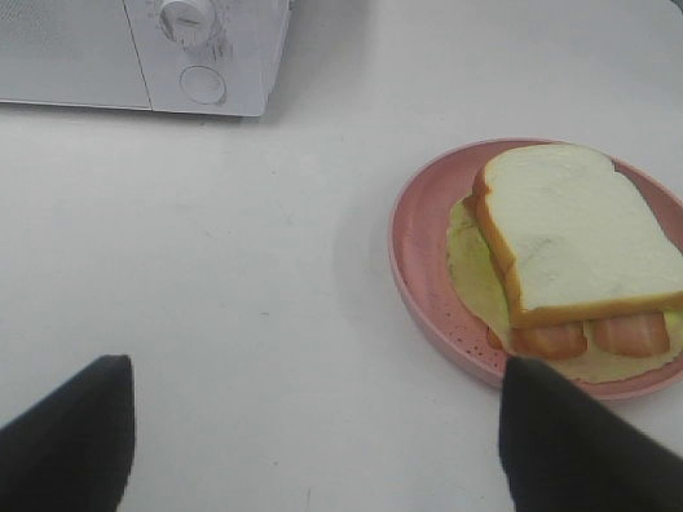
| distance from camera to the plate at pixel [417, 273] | 17.0 inches |
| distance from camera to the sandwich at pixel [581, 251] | 15.4 inches |
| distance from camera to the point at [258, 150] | 20.4 inches |
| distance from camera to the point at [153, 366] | 15.7 inches |
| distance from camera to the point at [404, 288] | 15.9 inches |
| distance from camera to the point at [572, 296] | 14.6 inches |
